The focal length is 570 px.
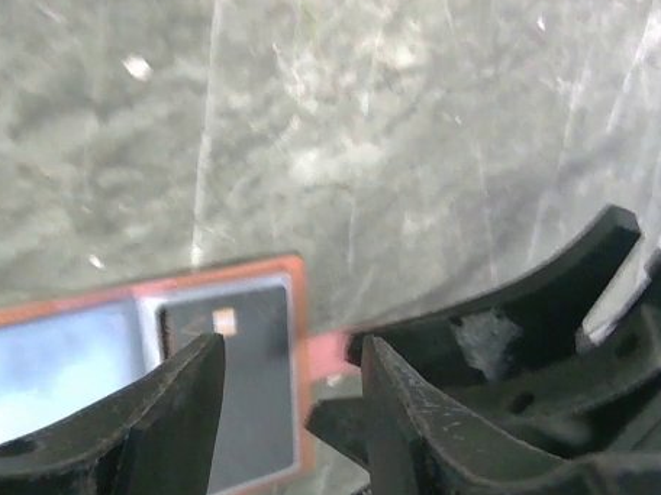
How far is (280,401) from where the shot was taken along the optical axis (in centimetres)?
24.4

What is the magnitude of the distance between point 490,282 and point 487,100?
0.10 meters

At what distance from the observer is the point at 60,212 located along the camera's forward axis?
18.8cm

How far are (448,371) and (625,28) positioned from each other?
0.27m

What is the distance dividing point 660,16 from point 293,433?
357mm

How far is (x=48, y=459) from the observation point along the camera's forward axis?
68 millimetres

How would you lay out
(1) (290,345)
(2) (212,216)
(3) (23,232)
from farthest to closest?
(1) (290,345) → (2) (212,216) → (3) (23,232)

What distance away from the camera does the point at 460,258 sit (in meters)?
0.31

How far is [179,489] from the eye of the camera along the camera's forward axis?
0.339ft

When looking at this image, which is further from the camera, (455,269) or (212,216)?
(455,269)

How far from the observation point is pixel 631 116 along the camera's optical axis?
15.20 inches

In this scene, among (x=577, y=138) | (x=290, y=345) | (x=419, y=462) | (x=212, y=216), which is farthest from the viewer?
(x=577, y=138)

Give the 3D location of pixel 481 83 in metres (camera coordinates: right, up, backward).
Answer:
(0.077, 0.083, -0.296)

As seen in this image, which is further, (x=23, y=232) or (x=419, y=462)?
(x=23, y=232)

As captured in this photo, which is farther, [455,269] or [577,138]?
[577,138]

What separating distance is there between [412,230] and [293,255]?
0.230 ft

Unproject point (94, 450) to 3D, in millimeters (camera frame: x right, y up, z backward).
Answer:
(-31, -27, -73)

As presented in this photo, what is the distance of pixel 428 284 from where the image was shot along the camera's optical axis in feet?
0.98

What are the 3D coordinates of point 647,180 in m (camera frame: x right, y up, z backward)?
(0.227, 0.048, -0.414)

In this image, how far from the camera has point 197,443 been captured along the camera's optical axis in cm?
11.8

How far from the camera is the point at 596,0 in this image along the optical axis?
0.34 metres

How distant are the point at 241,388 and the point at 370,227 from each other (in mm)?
95

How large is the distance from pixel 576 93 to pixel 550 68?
0.03 meters
